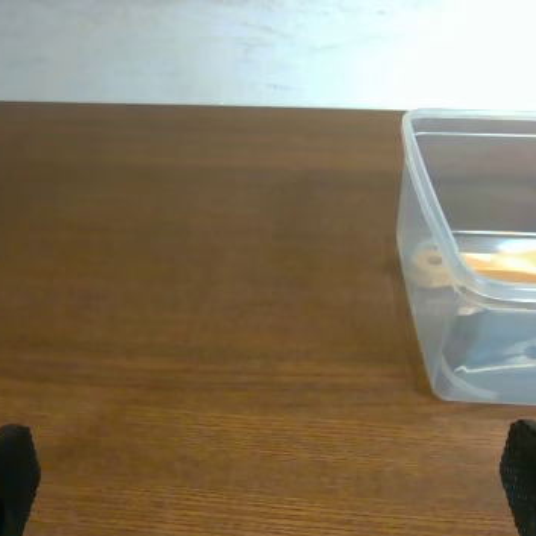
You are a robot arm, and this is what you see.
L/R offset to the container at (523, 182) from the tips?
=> right: 18.5cm
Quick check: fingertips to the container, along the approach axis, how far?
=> 28.9cm
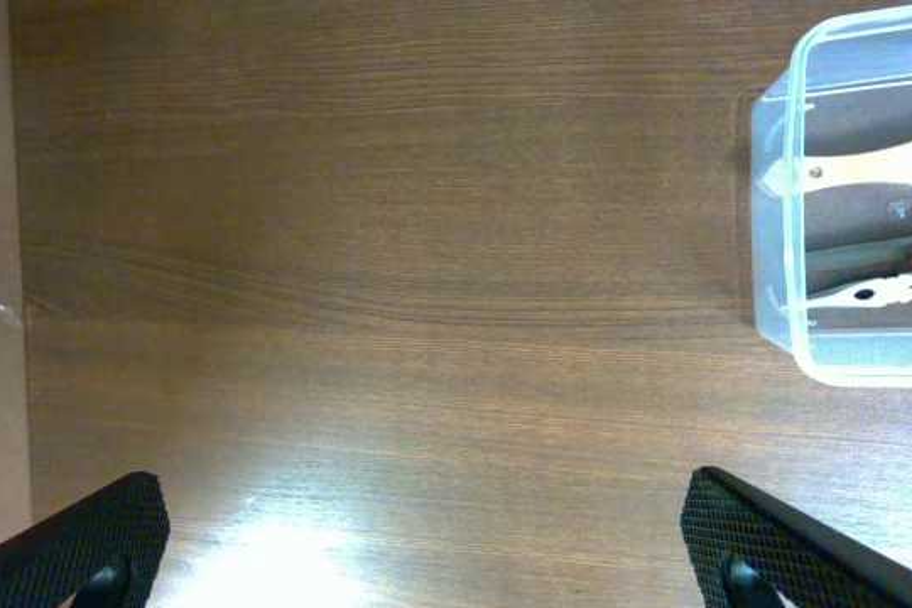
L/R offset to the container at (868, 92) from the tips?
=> right: 28.3cm
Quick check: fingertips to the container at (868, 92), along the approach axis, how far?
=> 30.5cm
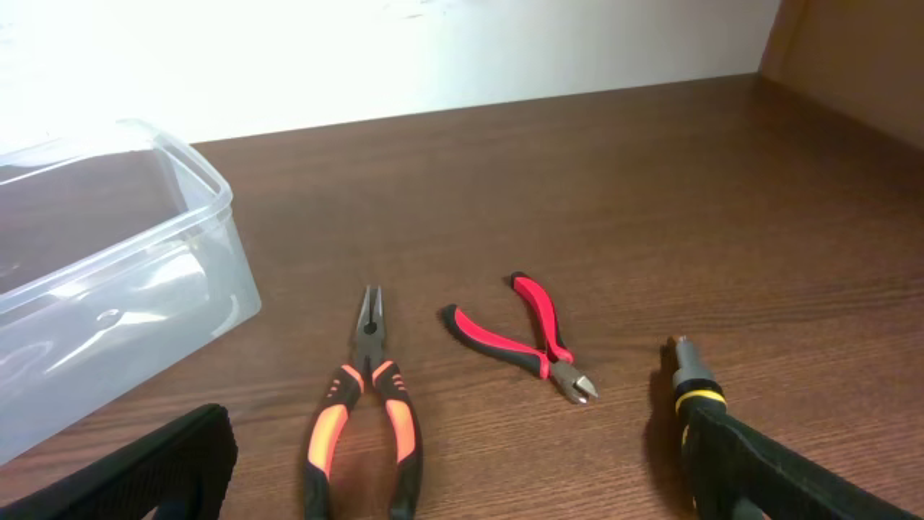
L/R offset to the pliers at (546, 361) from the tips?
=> right: 5.2cm
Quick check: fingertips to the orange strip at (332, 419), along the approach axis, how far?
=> 12.1cm
